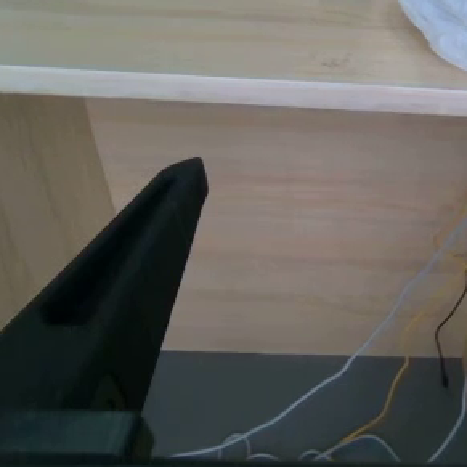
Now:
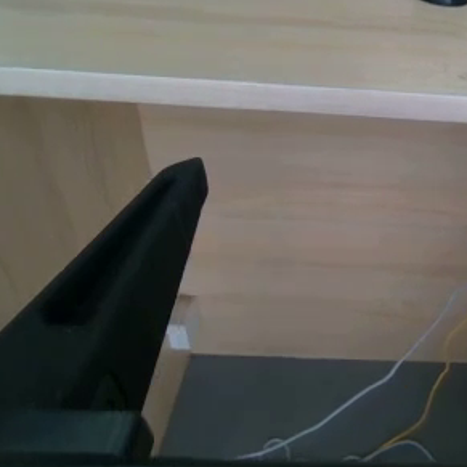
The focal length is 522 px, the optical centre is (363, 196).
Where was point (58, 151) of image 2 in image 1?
out of view
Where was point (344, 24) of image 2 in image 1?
[234, 15]
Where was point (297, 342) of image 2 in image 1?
[261, 337]
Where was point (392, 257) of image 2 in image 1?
[347, 251]
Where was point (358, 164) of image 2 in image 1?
[306, 158]
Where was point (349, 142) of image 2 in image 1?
[294, 136]
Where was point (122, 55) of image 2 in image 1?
[0, 45]
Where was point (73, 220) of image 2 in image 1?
[6, 213]
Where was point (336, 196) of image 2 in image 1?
[286, 190]
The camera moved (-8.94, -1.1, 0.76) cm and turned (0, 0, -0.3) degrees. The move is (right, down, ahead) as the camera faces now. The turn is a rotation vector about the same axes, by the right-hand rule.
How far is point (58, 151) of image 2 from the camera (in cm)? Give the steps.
Same point in image 1: out of view, so can't triangulate
Depth ≈ 60.7 cm
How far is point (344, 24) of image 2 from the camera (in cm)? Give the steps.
Same point in image 1: (234, 15)
Lens distortion: small
With the camera's turn undone = (234, 15) rotated by (0, 0, 0.3) degrees = (235, 14)
Disparity in x = 235 − 344 = -109 px
Pixels from centre = 235 − 363 = -128 px
Depth = (focal length × move right − pixels from centre × move ahead) ÷ disparity = (522 × (-8.94) − (-128) × 0.76) ÷ (-109) = (-4666.68 − (-97.28)) ÷ (-109) = -4569.4 ÷ (-109) = 41.9 cm
